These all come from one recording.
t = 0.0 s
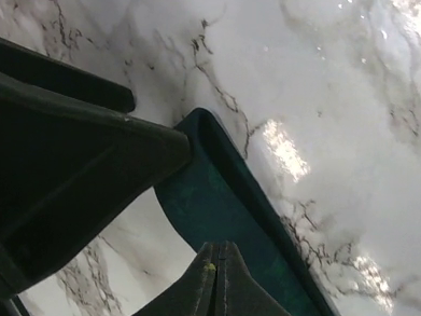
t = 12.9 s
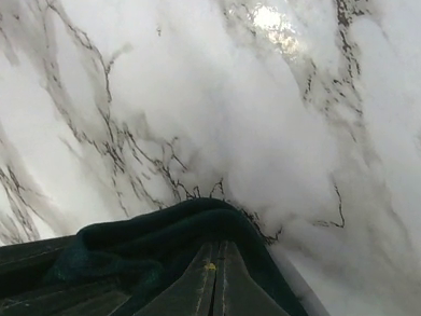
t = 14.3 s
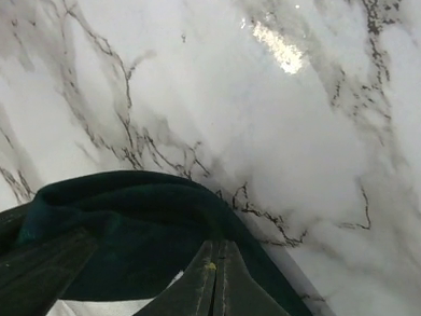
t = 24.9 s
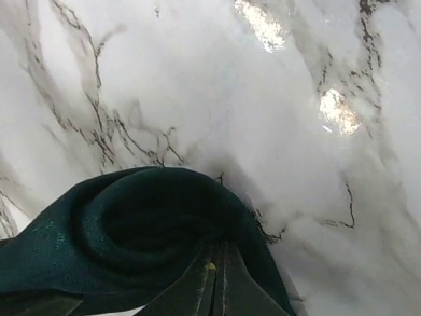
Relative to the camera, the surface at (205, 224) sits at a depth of 139 millimetres.
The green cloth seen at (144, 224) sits 127 millimetres from the camera.
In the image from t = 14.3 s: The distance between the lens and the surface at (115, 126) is 190 millimetres.
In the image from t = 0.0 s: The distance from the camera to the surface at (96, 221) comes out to 155 millimetres.
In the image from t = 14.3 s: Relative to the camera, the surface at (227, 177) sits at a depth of 162 millimetres.
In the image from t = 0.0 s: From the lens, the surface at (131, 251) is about 239 millimetres away.
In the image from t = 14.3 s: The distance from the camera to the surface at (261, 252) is 158 millimetres.
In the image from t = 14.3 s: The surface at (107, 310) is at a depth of 235 millimetres.
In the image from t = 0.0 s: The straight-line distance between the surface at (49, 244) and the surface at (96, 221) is 18 millimetres.
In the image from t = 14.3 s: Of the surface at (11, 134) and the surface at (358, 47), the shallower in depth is the surface at (358, 47).
